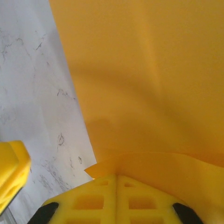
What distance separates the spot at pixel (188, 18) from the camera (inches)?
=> ~2 in
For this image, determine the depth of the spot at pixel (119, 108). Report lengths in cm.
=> ~8 cm
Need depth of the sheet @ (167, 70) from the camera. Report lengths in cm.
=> ~6 cm
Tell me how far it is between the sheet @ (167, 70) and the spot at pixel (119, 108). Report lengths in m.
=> ~0.03 m
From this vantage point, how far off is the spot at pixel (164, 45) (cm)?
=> ~6 cm
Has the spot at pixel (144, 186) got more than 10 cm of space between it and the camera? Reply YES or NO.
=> NO
